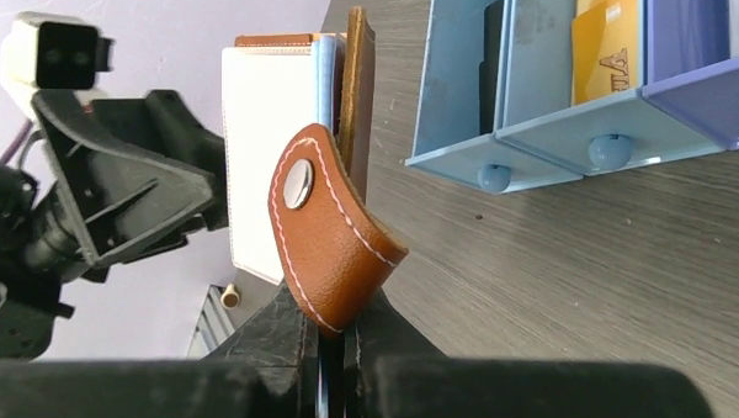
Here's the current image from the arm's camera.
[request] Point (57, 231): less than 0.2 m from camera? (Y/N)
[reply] N
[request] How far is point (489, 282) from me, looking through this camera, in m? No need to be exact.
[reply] 0.36 m
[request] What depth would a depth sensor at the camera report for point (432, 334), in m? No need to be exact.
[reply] 0.39 m
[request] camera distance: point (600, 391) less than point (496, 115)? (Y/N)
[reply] Y
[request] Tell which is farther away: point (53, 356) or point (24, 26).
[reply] point (53, 356)
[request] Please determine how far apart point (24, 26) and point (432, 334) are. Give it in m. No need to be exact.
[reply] 0.33 m
